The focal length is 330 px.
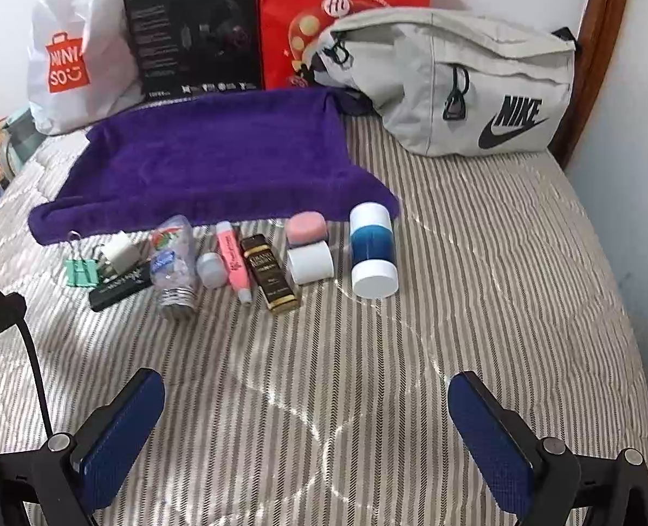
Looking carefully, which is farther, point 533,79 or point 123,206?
point 533,79

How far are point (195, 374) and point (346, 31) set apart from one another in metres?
0.39

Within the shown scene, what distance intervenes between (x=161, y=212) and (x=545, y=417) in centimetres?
38.6

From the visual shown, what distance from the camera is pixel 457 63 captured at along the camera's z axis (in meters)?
0.29

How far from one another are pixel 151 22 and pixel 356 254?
467mm

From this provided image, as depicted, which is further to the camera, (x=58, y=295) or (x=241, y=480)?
(x=58, y=295)

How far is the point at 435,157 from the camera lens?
38.9 centimetres

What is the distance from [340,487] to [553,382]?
19.6cm

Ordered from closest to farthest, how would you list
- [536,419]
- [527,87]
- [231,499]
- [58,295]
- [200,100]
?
[231,499] < [536,419] < [58,295] < [527,87] < [200,100]

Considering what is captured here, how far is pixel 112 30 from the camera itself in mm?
336

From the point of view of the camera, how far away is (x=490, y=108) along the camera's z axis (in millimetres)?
326

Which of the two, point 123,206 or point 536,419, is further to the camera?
point 123,206

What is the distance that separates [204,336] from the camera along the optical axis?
0.24m

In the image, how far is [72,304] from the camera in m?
0.25

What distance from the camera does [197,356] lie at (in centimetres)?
23.1

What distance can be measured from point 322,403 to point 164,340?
132 mm

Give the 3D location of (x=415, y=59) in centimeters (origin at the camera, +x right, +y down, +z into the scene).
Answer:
(9.8, -21.6, 29.6)

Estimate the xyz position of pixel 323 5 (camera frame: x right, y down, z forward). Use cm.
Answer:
(0.5, -33.8, 34.0)

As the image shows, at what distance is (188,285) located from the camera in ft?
0.79

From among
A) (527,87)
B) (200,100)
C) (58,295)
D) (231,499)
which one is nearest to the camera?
(231,499)

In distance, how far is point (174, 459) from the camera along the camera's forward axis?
0.18 metres

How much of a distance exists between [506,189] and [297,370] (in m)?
0.33

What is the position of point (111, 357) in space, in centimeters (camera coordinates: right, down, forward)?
(-17.1, 7.5, 22.2)
